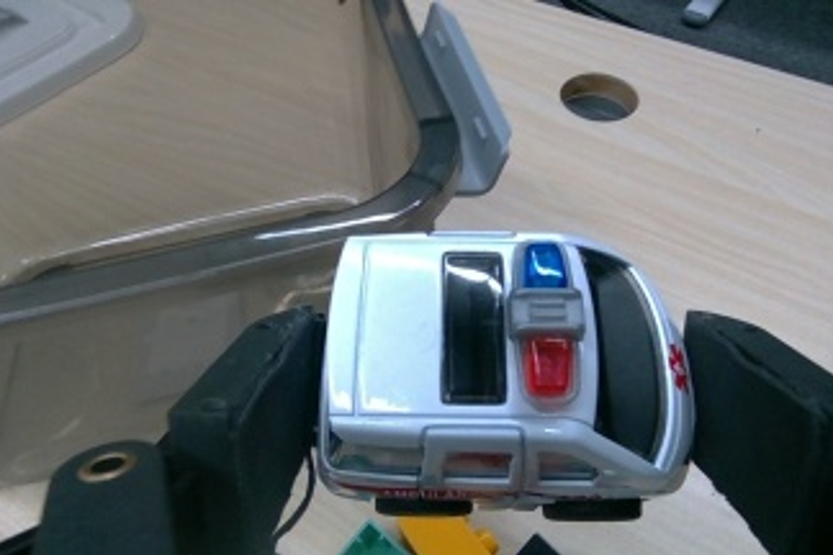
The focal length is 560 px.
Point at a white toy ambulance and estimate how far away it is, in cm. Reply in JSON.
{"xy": [502, 373], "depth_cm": 7.6}
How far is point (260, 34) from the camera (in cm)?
40.4
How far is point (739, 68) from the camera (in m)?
0.374
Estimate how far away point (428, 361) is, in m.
0.078
